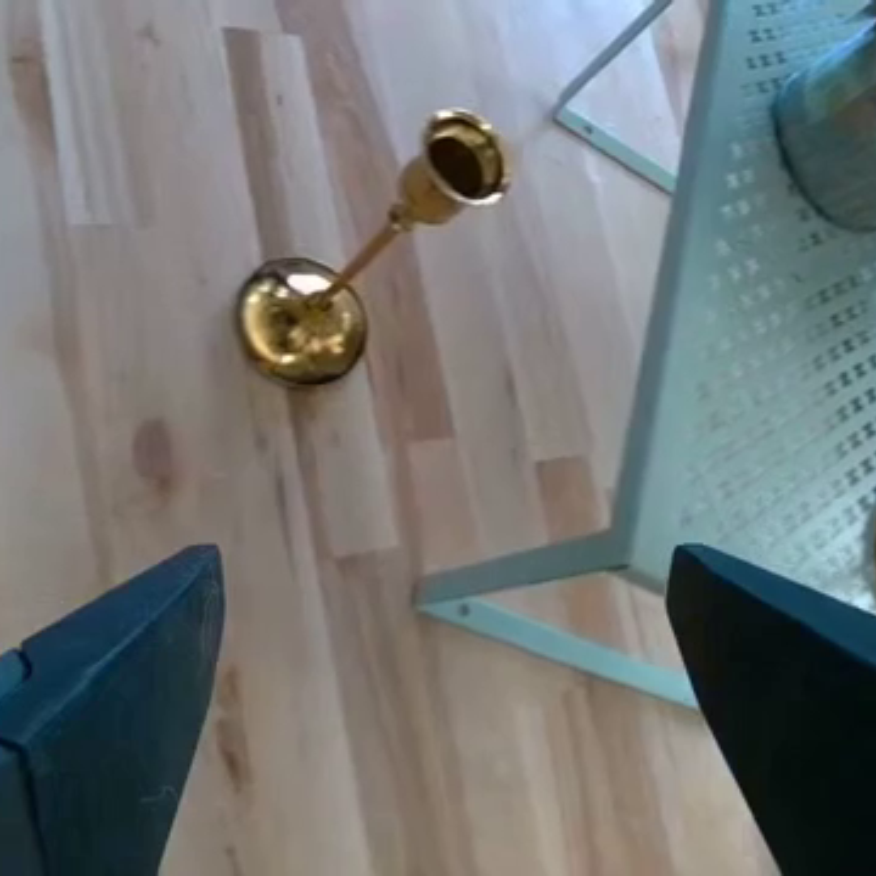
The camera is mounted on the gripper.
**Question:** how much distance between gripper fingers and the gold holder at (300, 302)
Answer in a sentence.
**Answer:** It's 28.1 cm.

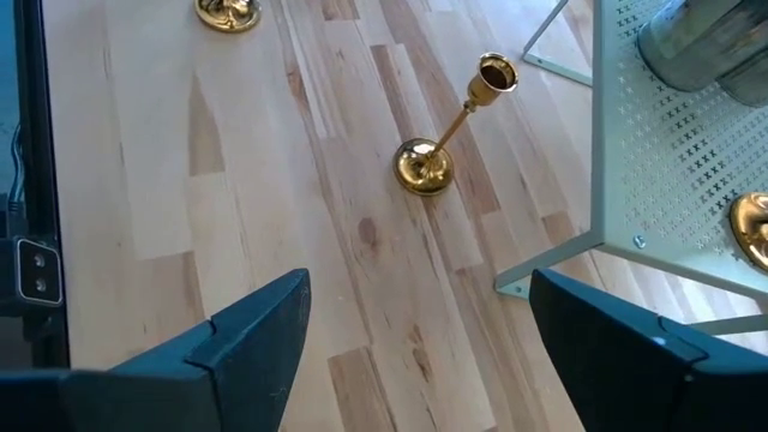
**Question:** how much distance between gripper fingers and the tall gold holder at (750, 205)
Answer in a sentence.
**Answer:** It's 33.2 cm.

